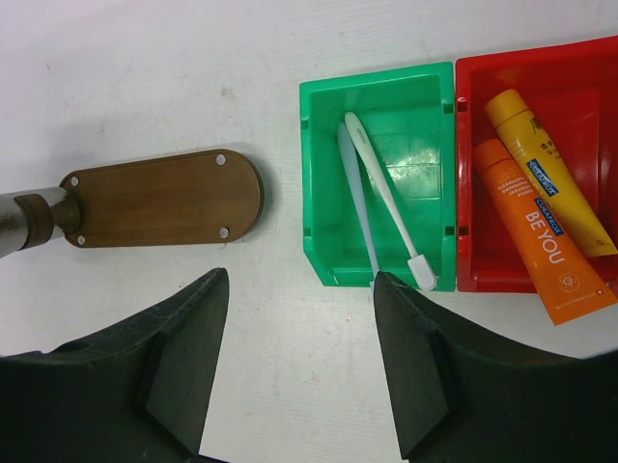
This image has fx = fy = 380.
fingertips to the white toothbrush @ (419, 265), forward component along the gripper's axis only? about 90 mm
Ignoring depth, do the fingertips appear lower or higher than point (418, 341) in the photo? higher
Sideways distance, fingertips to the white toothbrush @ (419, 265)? right 92 mm
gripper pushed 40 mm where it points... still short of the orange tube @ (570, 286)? yes
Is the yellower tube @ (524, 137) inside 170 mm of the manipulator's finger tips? no
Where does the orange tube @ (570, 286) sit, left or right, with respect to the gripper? right
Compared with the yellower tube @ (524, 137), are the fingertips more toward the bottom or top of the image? bottom
